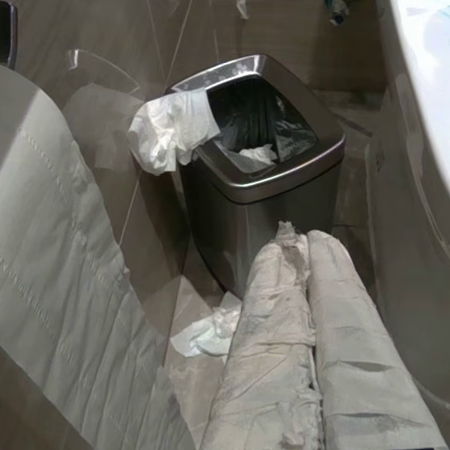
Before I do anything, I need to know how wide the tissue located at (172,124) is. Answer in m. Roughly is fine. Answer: 0.11 meters
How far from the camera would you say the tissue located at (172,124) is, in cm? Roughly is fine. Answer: 66 centimeters
